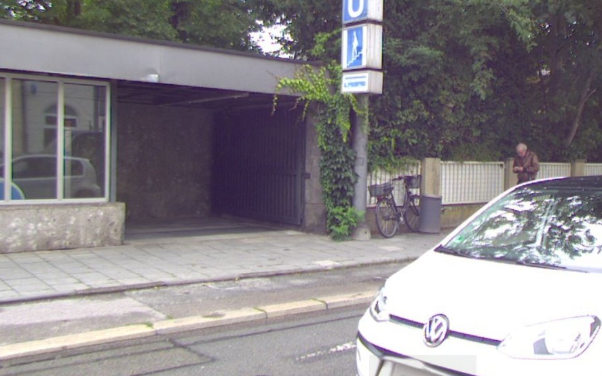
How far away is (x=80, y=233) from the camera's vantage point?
10202 millimetres

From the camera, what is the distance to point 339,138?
39.6ft

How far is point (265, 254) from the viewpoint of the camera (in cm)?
1028

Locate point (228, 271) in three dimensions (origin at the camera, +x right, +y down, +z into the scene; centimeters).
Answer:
(-92, 102, 883)

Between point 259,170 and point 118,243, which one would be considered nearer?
point 118,243

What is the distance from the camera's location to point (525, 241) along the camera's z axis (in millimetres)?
4964

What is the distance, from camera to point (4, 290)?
7.48 meters

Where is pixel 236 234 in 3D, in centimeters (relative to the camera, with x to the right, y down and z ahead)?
(-110, 77, 1191)

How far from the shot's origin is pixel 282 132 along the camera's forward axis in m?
13.1

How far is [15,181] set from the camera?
1153cm

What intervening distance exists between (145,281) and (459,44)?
844cm

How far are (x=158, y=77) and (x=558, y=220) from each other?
6.83m

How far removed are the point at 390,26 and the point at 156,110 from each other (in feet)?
18.1

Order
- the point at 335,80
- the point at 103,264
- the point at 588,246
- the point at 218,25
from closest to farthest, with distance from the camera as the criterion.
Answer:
the point at 588,246
the point at 103,264
the point at 335,80
the point at 218,25

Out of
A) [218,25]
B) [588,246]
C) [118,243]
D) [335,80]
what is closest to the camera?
[588,246]

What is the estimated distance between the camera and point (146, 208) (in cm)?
1498

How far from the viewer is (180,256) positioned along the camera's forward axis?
9.94 meters

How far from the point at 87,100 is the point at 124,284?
7260mm

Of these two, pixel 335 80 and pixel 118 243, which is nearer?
pixel 118 243

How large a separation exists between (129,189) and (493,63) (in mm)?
8287

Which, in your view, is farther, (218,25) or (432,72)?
(218,25)

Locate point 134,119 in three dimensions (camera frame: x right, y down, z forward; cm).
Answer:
(-352, -142, 1473)

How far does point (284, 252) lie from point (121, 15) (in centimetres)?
587
